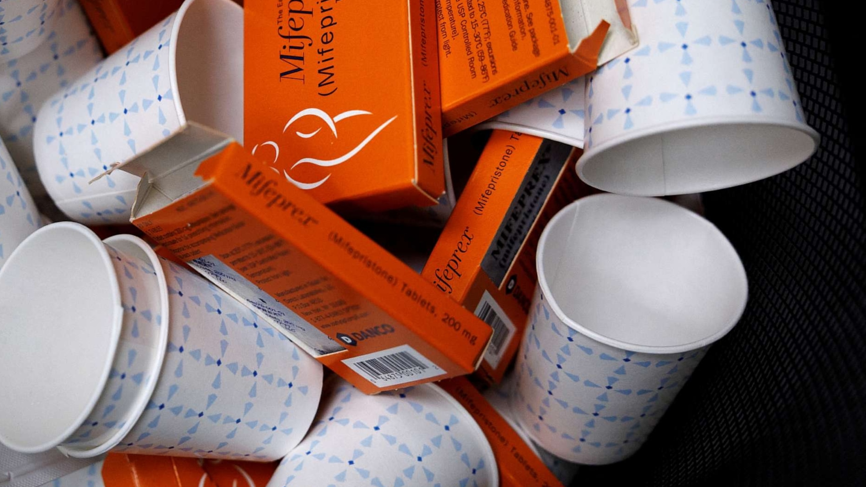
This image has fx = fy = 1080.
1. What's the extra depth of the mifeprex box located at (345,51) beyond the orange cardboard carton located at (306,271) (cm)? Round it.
4 cm
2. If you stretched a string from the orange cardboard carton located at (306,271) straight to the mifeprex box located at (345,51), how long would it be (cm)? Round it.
7 cm
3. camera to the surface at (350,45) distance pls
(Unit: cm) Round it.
27 cm
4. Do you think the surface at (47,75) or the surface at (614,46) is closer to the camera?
The surface at (614,46)
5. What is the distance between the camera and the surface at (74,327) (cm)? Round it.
28 cm
